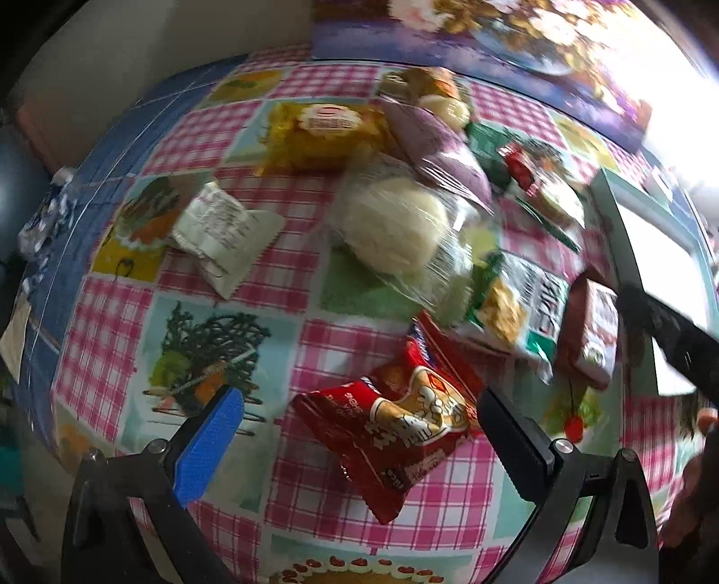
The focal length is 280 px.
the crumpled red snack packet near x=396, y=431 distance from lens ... 10 cm
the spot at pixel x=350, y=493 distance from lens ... 12 cm
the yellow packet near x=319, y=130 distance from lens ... 16 cm
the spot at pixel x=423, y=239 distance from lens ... 13 cm
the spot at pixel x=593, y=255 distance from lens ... 17 cm
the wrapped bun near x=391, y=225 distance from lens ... 13 cm
